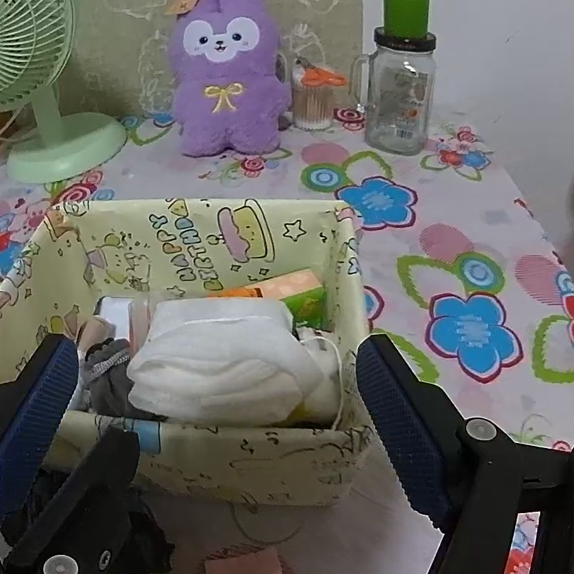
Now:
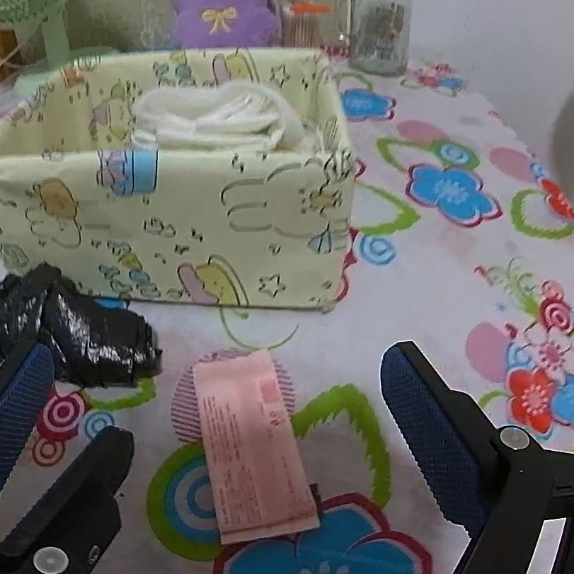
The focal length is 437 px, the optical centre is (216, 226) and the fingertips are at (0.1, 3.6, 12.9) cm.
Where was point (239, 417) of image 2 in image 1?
out of view
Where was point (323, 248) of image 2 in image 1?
[333, 481]
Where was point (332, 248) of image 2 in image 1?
[342, 481]
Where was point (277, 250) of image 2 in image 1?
[286, 483]
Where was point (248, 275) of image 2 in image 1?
[257, 492]
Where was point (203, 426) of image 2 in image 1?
out of view
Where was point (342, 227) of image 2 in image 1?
[353, 472]
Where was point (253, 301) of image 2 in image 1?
[262, 502]
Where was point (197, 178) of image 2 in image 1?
[204, 451]
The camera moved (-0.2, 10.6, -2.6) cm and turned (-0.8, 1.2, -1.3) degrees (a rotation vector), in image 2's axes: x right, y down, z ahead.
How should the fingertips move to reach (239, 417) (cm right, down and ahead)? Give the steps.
Match in image 1: out of view, so can't triangulate
Estimated depth: about 18.0 cm
Right of the camera: about 1.0 cm
Down from the camera: about 8.4 cm
Offset = (right, down, depth) - fingertips = (1.0, 8.4, 18.0) - (0.1, 3.6, 12.9) = (0.9, 4.8, 5.1) cm
Between the fingers? no
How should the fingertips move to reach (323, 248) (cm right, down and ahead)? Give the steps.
Match in image 1: (333, 481)
Lens distortion: too large to triangulate
Estimated depth: about 20.0 cm
Right of the camera = (x - centre x) * depth / focal length = (323 - 216) * 20.0 / 437 = 4.9 cm
Down from the camera = (y - centre y) * depth / focal length = (248 - 226) * 20.0 / 437 = 1.0 cm
Offset = (right, down, depth) - fingertips = (4.9, 1.0, 20.0) - (0.1, 3.6, 12.9) = (4.8, -2.6, 7.1) cm
Between the fingers? no
